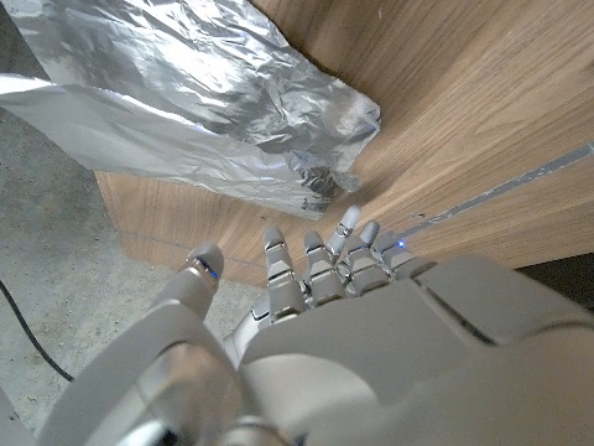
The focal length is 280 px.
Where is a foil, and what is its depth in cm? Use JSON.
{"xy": [182, 98], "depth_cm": 26.2}
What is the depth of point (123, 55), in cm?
23.1
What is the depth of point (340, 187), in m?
0.361
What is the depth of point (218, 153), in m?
0.273
